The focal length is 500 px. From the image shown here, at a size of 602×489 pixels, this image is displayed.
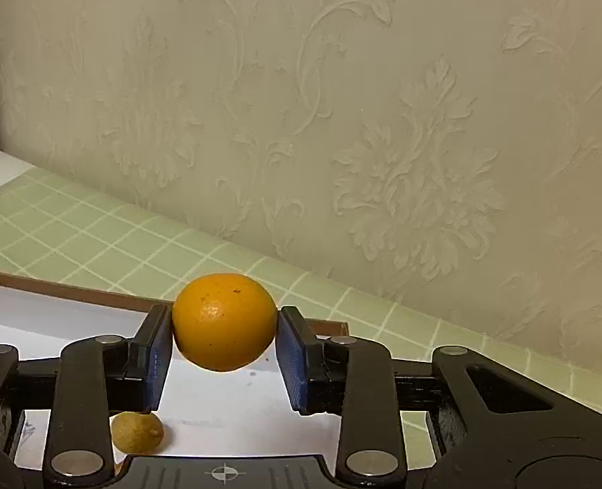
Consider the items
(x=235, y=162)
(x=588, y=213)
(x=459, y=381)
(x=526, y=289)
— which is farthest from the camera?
(x=235, y=162)

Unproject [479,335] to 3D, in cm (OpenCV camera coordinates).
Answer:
(13.9, 7.1, 36.7)

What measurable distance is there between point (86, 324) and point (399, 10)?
0.976 ft

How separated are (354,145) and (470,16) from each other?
0.132 meters

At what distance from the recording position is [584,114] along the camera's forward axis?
0.294m

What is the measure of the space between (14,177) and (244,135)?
276 mm

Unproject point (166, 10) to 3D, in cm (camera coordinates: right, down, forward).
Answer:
(-11.3, -20.3, 39.2)

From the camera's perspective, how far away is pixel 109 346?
95 mm

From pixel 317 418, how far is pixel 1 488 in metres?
0.255

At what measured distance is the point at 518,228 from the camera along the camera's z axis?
34.8 cm

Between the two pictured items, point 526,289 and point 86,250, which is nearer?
point 526,289

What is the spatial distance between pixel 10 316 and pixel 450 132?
1.090ft

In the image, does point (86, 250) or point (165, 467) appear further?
point (86, 250)

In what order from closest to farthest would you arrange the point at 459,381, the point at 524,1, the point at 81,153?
the point at 459,381, the point at 524,1, the point at 81,153

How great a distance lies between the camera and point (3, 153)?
54.7 cm

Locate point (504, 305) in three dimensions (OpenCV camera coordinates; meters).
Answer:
(0.162, 0.050, 0.377)

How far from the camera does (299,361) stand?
11.0 centimetres

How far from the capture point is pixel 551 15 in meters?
0.275

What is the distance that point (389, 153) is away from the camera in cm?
36.9

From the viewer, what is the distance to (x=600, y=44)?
268 millimetres

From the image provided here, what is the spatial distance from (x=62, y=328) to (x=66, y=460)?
276mm

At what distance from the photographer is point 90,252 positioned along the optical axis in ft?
1.291

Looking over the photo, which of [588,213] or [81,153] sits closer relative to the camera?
[588,213]
